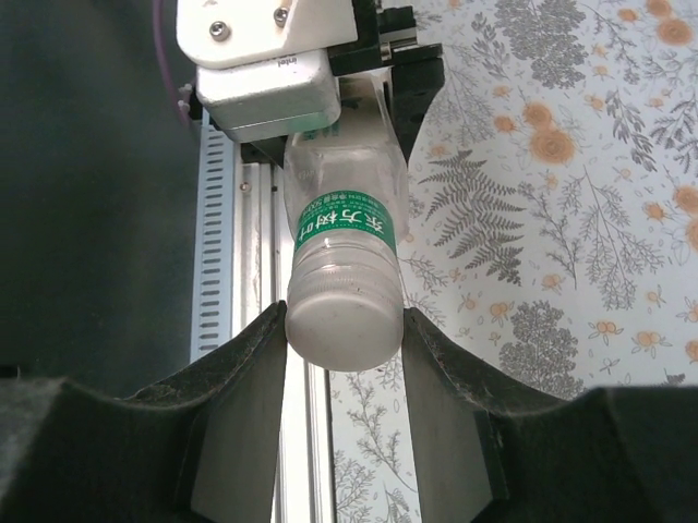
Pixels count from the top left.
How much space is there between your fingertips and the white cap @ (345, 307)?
Close to 17mm.
